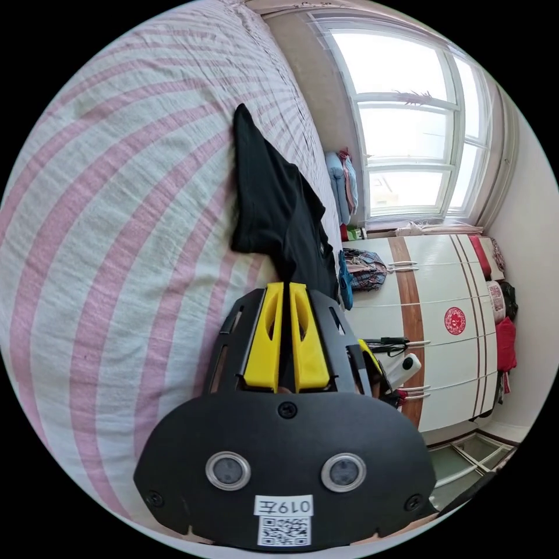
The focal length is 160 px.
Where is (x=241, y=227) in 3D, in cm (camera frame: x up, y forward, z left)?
(6.7, 18.8, 4.8)

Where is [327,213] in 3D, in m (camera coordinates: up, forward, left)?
(0.470, 1.022, -0.307)

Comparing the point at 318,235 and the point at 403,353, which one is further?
the point at 403,353

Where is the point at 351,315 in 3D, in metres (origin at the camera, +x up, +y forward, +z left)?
(-0.499, 2.468, -1.125)

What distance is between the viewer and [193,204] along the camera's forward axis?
131 millimetres

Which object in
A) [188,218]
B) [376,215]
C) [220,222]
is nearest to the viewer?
[188,218]

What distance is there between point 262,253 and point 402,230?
3661 mm

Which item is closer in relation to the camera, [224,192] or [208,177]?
[208,177]

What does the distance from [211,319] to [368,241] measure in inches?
133.72

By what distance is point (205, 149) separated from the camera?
0.137m

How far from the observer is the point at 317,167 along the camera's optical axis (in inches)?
34.55

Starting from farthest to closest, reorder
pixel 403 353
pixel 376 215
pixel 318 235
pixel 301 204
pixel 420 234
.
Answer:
1. pixel 376 215
2. pixel 420 234
3. pixel 403 353
4. pixel 318 235
5. pixel 301 204

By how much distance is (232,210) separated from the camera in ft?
0.609

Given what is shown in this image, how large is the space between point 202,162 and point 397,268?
3.121 metres

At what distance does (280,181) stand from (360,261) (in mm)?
2524

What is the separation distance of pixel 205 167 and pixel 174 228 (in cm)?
8.4

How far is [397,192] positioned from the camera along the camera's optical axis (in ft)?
8.629

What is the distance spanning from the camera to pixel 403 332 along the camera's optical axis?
2.026 metres

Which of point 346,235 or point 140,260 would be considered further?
point 346,235

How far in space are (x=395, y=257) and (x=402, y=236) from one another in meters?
0.609

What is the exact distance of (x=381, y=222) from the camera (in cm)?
319.2

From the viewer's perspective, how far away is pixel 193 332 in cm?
12.9

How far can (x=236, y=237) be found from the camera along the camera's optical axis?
0.615 feet
